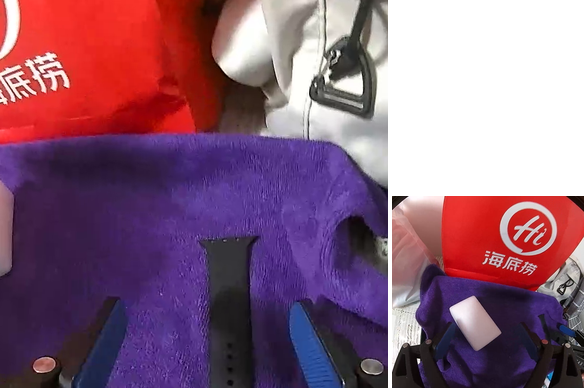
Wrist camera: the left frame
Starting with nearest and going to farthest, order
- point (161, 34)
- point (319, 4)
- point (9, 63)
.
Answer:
point (319, 4) → point (161, 34) → point (9, 63)

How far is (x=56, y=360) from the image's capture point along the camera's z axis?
0.231 feet

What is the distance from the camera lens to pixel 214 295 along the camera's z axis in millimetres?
157

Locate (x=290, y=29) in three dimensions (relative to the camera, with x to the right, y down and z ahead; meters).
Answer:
(0.048, -0.086, 0.143)

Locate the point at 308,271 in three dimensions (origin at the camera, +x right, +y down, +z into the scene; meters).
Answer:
(0.051, 0.034, 0.131)

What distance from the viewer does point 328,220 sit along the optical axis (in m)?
0.126

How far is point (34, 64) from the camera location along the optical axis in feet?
0.548

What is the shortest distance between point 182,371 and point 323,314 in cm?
7.4

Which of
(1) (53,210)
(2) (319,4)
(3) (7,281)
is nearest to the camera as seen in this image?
(2) (319,4)

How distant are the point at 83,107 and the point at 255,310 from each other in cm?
15.9

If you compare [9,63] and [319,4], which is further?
[9,63]

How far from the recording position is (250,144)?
0.572ft

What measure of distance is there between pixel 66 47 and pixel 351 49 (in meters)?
0.149

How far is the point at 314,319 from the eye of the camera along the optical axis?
9.1cm

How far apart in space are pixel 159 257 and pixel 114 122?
3.55 inches

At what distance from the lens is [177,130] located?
0.196 meters

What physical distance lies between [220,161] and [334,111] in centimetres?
7.1

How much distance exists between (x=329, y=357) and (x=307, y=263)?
64mm

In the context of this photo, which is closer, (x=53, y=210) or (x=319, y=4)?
(x=319, y=4)

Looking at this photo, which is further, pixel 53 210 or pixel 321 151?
pixel 53 210

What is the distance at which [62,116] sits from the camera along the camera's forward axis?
20.0 centimetres

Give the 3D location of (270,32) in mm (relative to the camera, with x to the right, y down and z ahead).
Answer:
(39, -87, 149)

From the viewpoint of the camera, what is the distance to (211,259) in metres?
0.170
